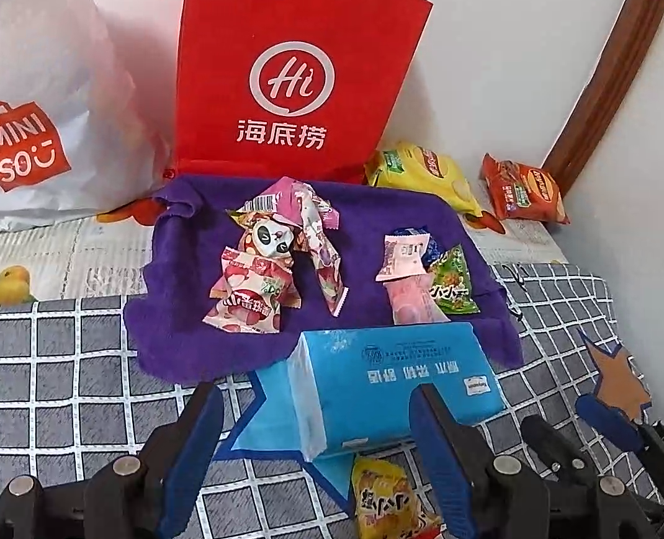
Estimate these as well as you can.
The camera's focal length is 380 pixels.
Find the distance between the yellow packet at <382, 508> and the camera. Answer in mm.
Somewhere near 209 millimetres.
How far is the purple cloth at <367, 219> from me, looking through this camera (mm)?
Somewhere near 455 millimetres.
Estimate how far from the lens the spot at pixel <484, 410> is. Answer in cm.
Roughly 26.4 centimetres.
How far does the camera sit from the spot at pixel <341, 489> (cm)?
24.8 centimetres or so.
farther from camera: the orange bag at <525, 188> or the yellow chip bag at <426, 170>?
I think the orange bag.
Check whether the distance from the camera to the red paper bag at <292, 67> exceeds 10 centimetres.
Yes.
